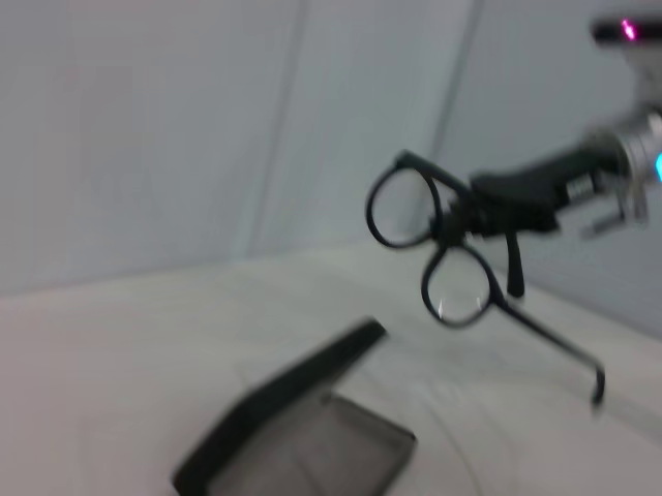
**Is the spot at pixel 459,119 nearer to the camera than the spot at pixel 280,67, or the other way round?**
the spot at pixel 280,67

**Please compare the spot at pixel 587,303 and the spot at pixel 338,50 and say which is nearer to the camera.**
the spot at pixel 338,50

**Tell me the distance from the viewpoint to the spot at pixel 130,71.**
48.6cm

